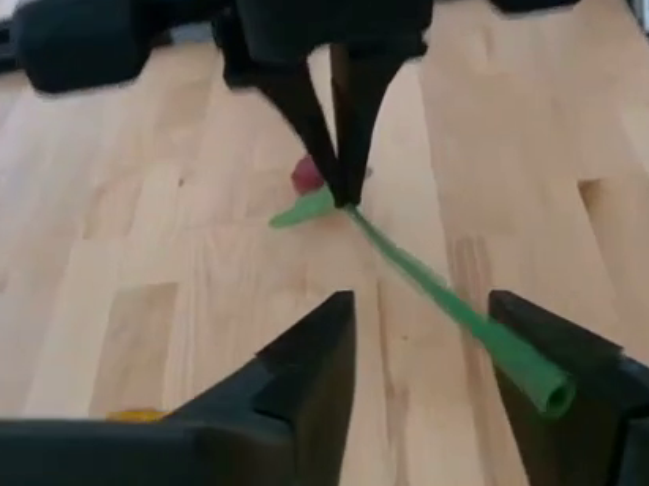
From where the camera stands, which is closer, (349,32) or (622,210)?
(349,32)

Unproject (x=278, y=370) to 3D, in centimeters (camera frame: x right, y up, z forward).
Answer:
(-0.6, -1.8, 7.2)

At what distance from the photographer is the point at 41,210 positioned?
448 mm

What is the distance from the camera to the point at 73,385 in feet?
1.146

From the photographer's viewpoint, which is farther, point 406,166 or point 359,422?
point 406,166

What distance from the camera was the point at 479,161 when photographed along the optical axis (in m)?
0.362

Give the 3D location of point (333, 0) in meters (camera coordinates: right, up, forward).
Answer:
(0.002, 0.056, 0.118)

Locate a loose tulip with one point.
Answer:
(409,275)

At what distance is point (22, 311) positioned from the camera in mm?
395

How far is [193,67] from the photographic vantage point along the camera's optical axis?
507 mm

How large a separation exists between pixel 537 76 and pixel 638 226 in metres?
0.154

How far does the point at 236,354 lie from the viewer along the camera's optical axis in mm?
331

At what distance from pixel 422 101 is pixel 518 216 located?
0.442ft

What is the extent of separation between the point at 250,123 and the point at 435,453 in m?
0.302

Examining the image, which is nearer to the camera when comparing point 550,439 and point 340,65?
point 550,439

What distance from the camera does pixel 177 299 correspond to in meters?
0.365

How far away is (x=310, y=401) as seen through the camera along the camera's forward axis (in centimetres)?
6.6

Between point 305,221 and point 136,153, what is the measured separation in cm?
18.2
